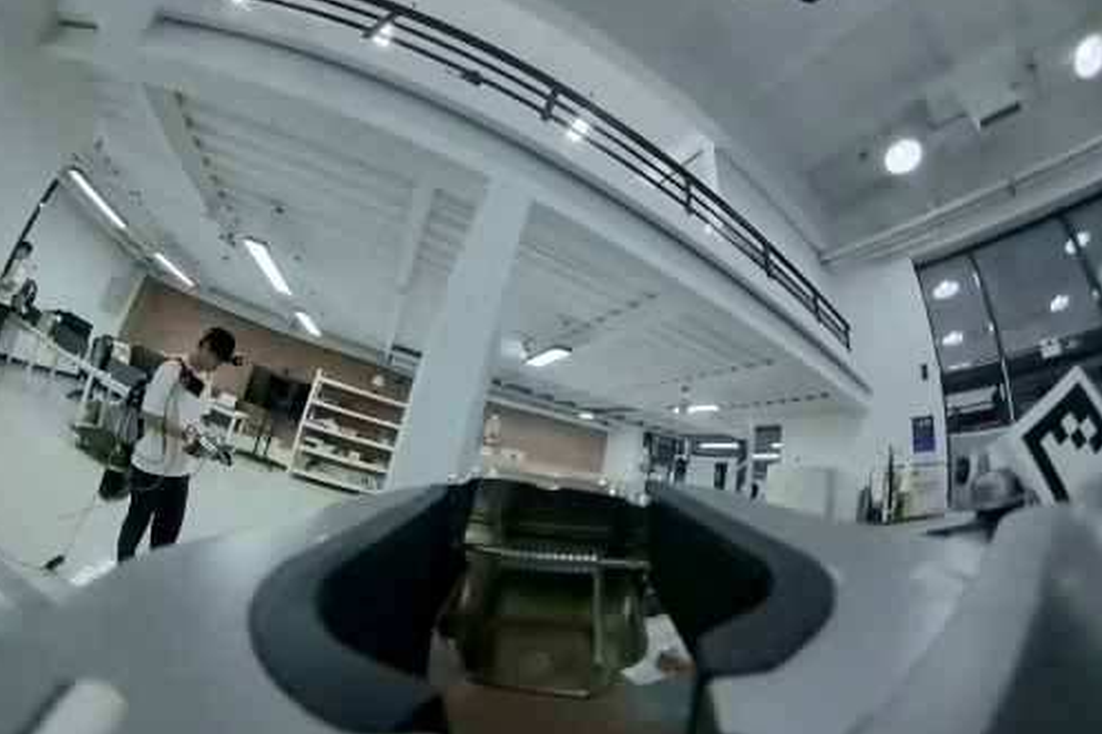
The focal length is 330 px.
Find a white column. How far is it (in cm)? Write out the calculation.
Location: (464, 331)
Edges: (431, 325), (499, 345)
Apparent size = √((499 - 431)² + (345 - 325)²) = 71 px
Real size ≈ 26.5 cm
Depth = focal length × real size / apparent size = 330 × 26.5 / 71 = 123.2 cm
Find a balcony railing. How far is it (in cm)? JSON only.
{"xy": [511, 74], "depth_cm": 189.0}
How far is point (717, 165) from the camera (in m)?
3.27
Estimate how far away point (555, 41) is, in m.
3.32
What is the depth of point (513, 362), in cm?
137.4
